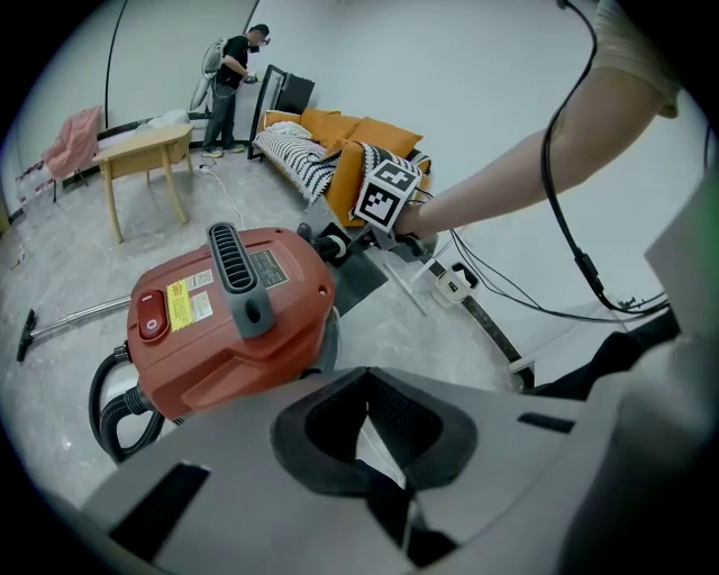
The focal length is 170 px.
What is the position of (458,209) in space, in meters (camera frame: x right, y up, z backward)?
(0.137, 0.112, -0.213)

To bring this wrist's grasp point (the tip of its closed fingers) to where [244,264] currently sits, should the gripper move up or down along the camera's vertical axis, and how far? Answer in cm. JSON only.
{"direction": "up", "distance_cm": 7.4}

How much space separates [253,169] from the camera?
4.351 ft

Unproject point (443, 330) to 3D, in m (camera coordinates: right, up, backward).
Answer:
(0.445, -0.242, -0.886)

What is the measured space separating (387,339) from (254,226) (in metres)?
0.928

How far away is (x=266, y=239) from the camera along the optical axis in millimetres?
212

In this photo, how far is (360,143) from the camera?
0.570 metres

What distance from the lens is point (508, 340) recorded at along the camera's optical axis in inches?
37.54

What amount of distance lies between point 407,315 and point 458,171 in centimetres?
97.9

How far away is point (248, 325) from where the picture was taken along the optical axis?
12.6 centimetres

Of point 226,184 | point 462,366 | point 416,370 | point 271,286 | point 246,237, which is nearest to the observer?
point 271,286

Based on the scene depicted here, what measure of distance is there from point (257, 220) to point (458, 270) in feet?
4.284

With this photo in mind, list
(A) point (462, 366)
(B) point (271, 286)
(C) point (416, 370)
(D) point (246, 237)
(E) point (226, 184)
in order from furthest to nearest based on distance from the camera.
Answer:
(E) point (226, 184) → (A) point (462, 366) → (C) point (416, 370) → (D) point (246, 237) → (B) point (271, 286)

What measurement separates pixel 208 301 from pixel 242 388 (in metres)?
0.092

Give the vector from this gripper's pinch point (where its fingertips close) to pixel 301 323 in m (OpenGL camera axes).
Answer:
(-0.072, 0.015, -0.059)

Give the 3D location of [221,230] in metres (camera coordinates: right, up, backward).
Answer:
(-0.152, 0.061, -0.147)

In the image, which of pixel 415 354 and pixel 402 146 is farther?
pixel 402 146

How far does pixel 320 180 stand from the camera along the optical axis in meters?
0.728

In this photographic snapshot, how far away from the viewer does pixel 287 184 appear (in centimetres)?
130.8

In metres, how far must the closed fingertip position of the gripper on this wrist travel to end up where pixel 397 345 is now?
0.650

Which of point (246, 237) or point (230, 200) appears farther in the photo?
point (230, 200)

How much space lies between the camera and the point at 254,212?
35.87 inches

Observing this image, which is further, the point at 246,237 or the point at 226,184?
the point at 226,184

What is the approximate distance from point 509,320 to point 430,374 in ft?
2.475

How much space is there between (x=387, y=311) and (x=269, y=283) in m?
0.690

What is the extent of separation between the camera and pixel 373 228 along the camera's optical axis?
0.266m

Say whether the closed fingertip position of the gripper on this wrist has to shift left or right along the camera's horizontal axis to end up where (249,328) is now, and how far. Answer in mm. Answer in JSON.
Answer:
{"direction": "left", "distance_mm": 104}
